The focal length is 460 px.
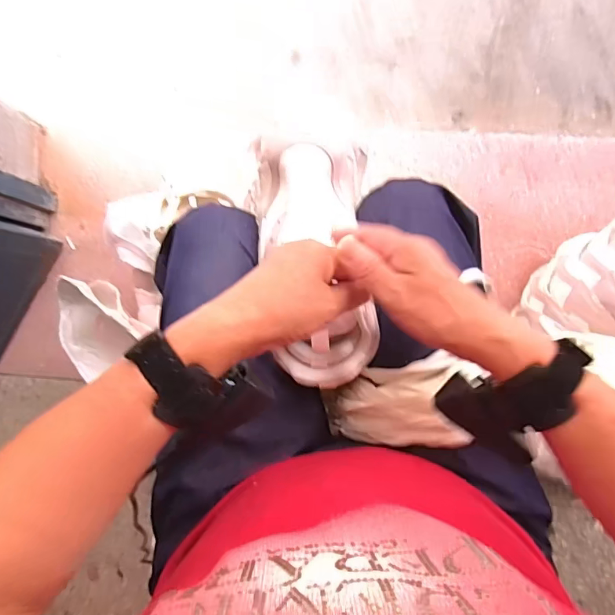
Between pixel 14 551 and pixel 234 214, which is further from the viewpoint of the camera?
pixel 234 214

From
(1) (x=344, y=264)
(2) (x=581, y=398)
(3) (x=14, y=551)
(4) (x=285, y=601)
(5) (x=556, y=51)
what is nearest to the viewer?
(4) (x=285, y=601)

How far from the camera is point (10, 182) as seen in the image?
2.649 ft

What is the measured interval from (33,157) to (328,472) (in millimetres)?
860

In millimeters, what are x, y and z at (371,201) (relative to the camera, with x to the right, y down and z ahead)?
(62, -103, 447)

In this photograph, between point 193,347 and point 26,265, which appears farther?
point 26,265

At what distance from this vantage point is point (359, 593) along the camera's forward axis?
0.168 meters

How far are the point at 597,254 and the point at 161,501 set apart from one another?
689 millimetres

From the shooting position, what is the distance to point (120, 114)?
2.986 ft

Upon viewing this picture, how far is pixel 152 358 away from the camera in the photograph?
251 millimetres

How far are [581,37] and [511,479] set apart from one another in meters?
0.868

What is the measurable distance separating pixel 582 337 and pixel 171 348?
65.2 centimetres

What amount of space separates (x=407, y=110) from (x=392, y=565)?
84.0 centimetres

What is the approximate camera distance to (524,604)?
16.2cm

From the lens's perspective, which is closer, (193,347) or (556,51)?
(193,347)

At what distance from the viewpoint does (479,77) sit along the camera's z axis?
86.0 centimetres

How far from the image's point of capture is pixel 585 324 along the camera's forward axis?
695 millimetres

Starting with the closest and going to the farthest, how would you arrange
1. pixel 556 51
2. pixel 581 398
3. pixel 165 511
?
pixel 581 398, pixel 165 511, pixel 556 51

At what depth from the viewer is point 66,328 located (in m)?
0.712

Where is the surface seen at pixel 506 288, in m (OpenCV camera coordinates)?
(0.362, -0.034, 0.825)

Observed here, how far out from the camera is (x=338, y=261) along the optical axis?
12.22 inches

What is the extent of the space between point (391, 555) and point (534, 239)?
2.503 feet

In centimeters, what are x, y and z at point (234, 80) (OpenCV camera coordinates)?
(-13.8, -43.5, 89.7)
